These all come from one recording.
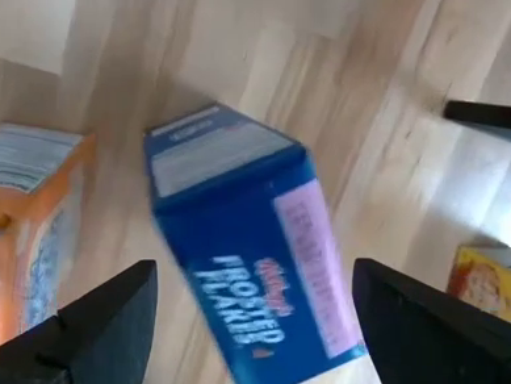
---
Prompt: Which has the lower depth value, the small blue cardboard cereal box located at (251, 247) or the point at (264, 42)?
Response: The small blue cardboard cereal box located at (251, 247).

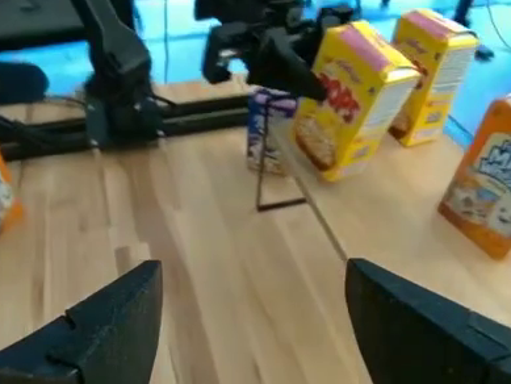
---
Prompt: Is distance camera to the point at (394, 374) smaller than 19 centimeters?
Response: Yep.

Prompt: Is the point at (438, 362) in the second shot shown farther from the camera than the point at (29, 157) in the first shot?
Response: Nope.

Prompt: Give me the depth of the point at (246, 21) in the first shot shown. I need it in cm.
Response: 21.2 centimeters.

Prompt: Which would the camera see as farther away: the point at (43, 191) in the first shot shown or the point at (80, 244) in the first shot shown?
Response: The point at (80, 244) in the first shot shown.

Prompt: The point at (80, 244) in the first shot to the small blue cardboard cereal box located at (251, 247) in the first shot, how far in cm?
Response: 14.5 centimeters.

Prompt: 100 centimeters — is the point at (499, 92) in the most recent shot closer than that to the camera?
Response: Nope.

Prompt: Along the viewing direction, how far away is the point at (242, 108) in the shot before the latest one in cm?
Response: 22.4 centimeters.

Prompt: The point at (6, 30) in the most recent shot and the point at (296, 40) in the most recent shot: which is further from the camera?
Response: The point at (6, 30) in the most recent shot.

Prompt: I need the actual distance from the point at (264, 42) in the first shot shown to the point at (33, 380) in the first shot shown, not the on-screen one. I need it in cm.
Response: 19.8 centimeters.

